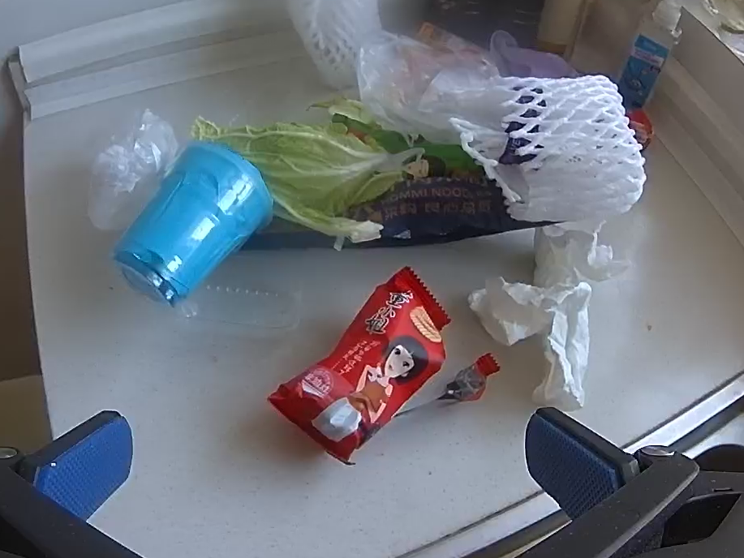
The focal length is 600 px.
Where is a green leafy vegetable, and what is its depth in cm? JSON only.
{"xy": [318, 172], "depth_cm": 37.9}
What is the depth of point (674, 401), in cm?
36.1
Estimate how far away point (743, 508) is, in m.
0.062
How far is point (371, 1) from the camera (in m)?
0.444
